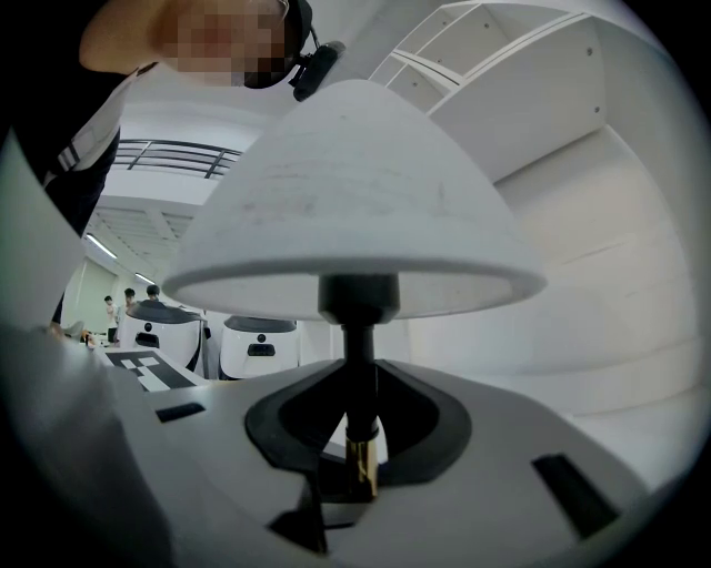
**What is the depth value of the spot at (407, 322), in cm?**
48

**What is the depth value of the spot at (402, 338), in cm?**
46

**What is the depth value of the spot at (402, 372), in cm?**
8

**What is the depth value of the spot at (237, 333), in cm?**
88

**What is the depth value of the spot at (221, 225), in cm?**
5

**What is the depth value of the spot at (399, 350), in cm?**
45

